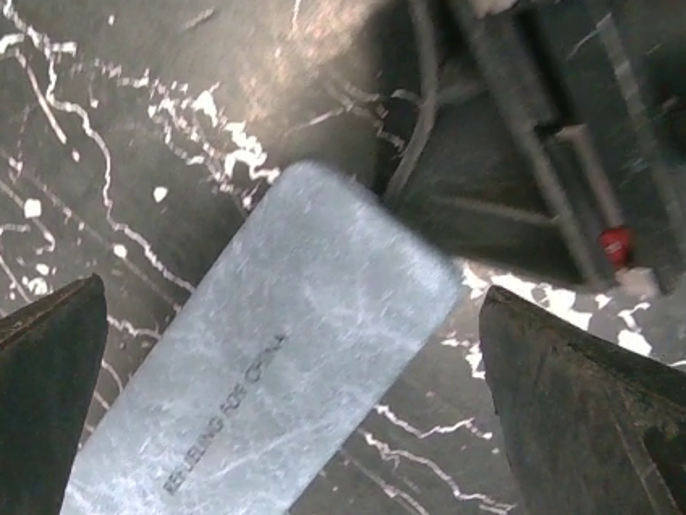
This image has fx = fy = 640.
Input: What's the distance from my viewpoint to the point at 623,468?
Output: around 8.7 centimetres
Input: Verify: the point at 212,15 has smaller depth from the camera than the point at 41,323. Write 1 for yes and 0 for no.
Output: 0
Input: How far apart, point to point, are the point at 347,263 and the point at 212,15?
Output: around 10.0 centimetres
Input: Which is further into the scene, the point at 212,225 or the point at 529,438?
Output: the point at 212,225
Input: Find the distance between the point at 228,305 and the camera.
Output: around 20.0 centimetres
